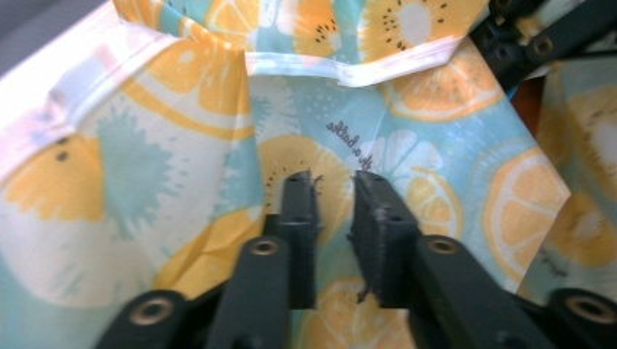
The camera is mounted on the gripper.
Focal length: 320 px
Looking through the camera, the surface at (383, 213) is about 0.078 m away.
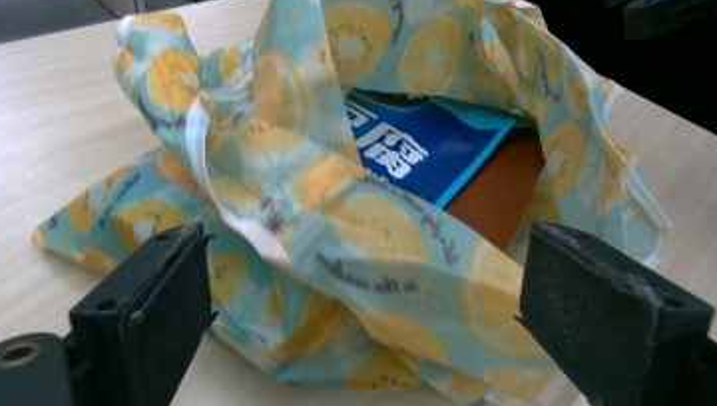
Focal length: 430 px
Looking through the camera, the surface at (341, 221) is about 0.158 m away.
